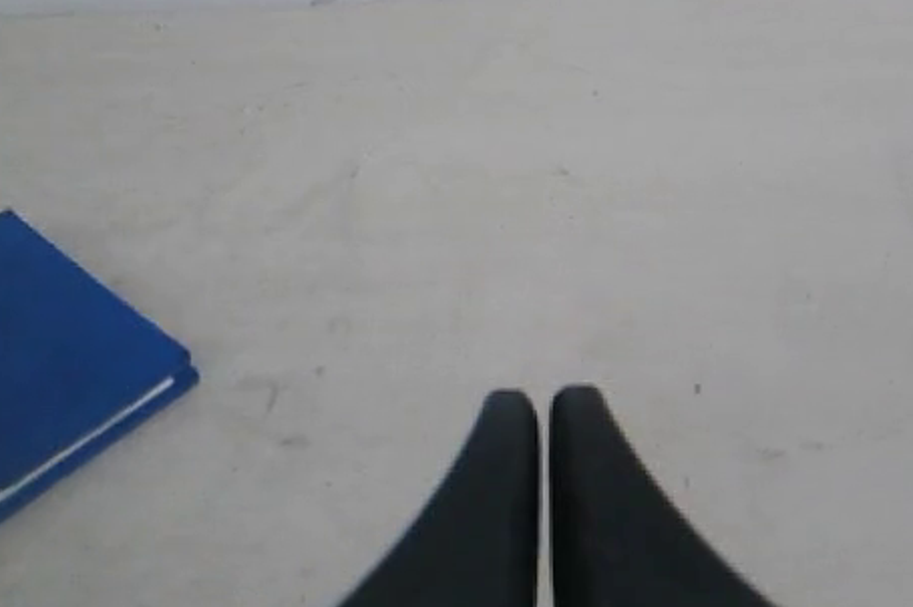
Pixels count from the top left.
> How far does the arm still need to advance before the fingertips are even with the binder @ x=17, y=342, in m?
0.257 m
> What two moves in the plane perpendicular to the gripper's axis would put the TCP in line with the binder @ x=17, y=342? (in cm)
21.1 cm to the left / 12.3 cm down
